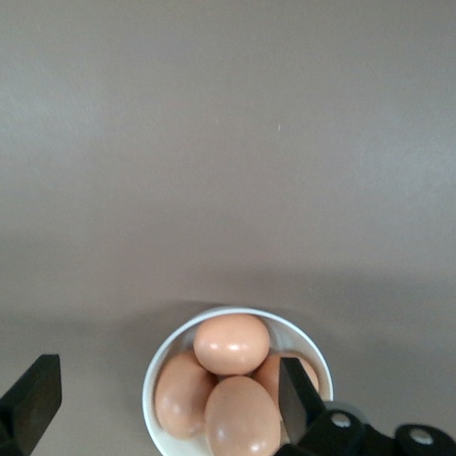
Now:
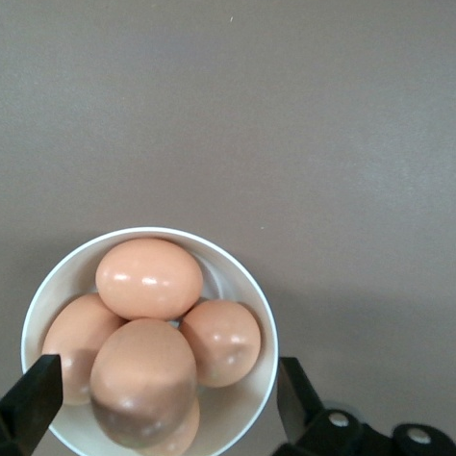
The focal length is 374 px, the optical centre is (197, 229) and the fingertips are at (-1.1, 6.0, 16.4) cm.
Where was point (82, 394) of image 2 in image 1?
[189, 434]
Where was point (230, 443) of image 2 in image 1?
out of view
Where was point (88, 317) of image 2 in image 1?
[189, 375]
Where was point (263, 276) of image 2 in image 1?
[312, 327]
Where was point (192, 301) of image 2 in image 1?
[264, 357]
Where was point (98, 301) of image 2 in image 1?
[194, 361]
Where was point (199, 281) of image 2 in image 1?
[268, 340]
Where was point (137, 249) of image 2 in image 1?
[223, 323]
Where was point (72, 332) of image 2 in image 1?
[179, 388]
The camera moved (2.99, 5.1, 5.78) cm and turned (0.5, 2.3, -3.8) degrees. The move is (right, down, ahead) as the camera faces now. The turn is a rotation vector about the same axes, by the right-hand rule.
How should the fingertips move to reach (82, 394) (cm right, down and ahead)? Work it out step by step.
Match in image 1: (189, 434)
Lens distortion: small
Without the rotation = (189, 434) rotated by (-0.5, -2.3, 3.8) degrees = (160, 437)
Parallax in x = 160 - 82 = 78 px
Pixels from centre = 160 - 197 = -37 px
Depth = (focal length * move right - pixels from centre * move ahead) / parallax = (374 * 2.99 - (-37) * 5.78) / 78 = (1118.26 - (-213.86)) / 78 = 1332.12 / 78 = 17.1 cm
Right of the camera = (x - centre x) * depth / focal length = (82 - 197) * 17.1 / 374 = -5.3 cm
Down from the camera = (y - centre y) * depth / focal length = (394 - 229) * 17.1 / 374 = 7.5 cm
Offset = (right, down, depth) - fingertips = (-5.3, 7.5, 17.1) - (-1.1, 6.0, 16.4) = (-4.2, 1.5, 0.7) cm
Between the fingers? maybe
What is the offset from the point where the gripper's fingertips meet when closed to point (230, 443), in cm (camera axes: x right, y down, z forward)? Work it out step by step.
Match in image 1: out of view, so can't triangulate
Estimated depth ~ 17.5 cm
Right of the camera ~ 1.6 cm
Down from the camera ~ 10.2 cm
Offset = (right, down, depth) - fingertips = (1.6, 10.2, 17.5) - (-1.1, 6.0, 16.4) = (2.7, 4.2, 1.1) cm
Between the fingers? no
